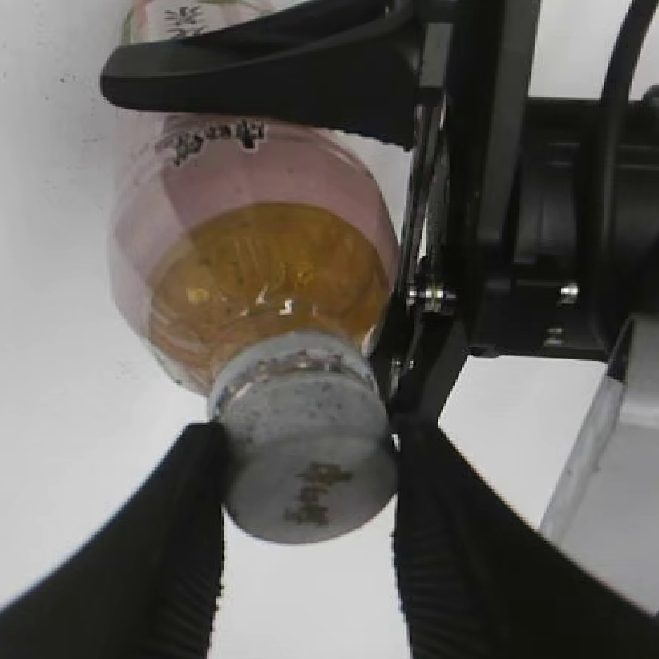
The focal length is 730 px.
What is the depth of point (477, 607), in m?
0.071
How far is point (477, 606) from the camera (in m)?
0.072
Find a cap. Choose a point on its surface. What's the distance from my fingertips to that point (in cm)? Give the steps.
Where the fingertips would meet: pixel (314, 483), depth ≈ 12.1 cm
Cap: pixel (306, 442), depth ≈ 11.1 cm
Ahead = object depth - fingertip depth = 11.1 - 12.1 = -1.0 cm
Right of the fingertips ≈ -0.1 cm
Down from the fingertips ≈ -0.8 cm
Total distance = √(ahead² + right² + down²) = √((-1.0)² + (-0.1)² + (-0.8)²) = 1.3 cm
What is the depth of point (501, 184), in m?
0.163
